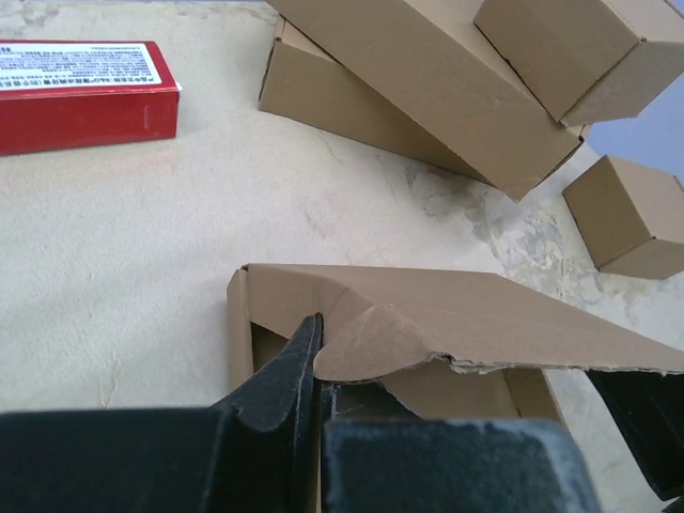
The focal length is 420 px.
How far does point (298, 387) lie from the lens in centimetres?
8.6

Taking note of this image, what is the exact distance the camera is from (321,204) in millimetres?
321

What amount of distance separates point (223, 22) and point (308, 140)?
153 mm

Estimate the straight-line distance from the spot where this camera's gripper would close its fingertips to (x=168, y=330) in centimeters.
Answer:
12.5

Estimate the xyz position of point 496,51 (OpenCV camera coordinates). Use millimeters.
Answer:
(102, -144, 286)

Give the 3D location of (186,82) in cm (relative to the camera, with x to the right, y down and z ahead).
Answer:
(-13.0, -14.2, 33.2)

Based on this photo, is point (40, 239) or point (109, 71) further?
point (109, 71)

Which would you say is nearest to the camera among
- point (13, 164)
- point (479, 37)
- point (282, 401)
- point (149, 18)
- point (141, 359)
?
point (282, 401)

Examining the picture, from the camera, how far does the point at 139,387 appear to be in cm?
21.2

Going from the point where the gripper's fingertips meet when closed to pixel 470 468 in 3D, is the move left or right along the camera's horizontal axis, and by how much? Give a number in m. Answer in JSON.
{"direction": "right", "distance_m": 0.017}

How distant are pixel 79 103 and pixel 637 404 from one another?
353 millimetres

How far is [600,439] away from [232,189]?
32.8 centimetres

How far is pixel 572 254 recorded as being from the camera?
413 millimetres

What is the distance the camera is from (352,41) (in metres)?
0.30

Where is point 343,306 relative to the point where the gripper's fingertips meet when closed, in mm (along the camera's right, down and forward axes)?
(6, -10, -14)

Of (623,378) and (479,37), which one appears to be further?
(479,37)

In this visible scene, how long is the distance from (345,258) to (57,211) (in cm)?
18.2

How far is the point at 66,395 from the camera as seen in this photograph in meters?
0.20

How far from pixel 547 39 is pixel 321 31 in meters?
0.16

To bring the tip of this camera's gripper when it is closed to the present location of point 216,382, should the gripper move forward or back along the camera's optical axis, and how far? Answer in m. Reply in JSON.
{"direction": "forward", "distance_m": 0.079}

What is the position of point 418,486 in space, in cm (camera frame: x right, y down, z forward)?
(0.5, 1.6, 3.0)

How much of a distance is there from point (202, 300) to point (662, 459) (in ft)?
0.84

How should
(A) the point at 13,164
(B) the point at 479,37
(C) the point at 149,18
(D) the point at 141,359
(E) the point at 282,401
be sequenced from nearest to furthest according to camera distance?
(E) the point at 282,401 < (D) the point at 141,359 < (A) the point at 13,164 < (B) the point at 479,37 < (C) the point at 149,18

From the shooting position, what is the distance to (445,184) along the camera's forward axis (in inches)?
15.42

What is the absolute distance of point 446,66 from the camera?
0.28 meters

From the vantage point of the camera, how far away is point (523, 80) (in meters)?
0.28

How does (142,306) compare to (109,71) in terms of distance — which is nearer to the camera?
(142,306)
